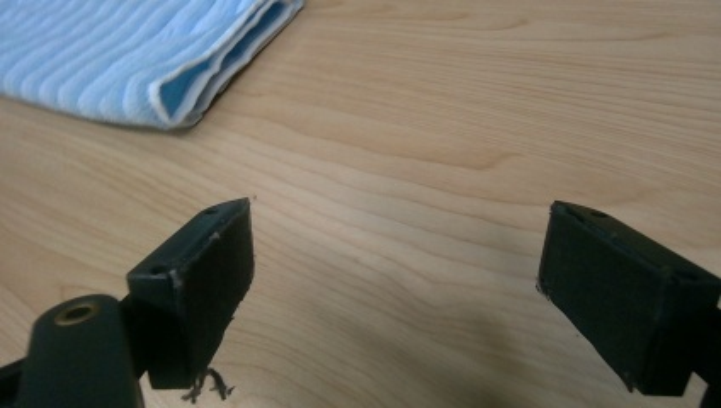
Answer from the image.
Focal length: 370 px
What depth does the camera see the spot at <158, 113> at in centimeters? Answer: 18.5
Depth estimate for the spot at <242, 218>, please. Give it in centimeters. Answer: 9.0
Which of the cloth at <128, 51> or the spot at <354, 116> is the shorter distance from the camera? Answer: spot at <354, 116>
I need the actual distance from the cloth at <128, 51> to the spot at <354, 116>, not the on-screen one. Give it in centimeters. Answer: 17.4
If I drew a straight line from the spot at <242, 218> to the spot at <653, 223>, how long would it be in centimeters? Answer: 14.0
